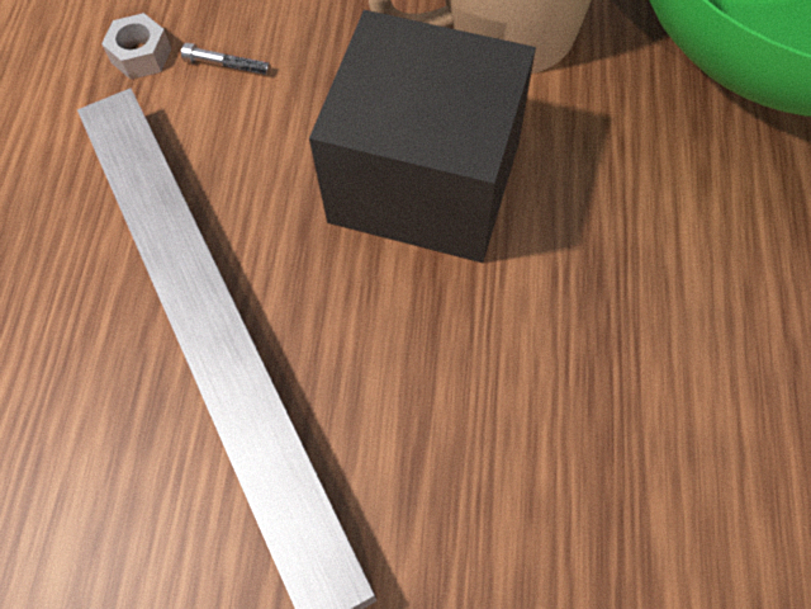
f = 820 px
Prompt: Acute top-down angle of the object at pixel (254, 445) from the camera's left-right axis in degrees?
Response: 62 degrees

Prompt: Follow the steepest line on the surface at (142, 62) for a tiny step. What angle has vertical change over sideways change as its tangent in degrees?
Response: 89 degrees

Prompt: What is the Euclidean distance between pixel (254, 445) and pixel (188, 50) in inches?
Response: 8 inches

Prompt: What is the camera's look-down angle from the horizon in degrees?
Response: 65 degrees

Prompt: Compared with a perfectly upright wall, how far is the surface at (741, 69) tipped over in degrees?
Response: 14 degrees

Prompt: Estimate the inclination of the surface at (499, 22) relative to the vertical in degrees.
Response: 4 degrees

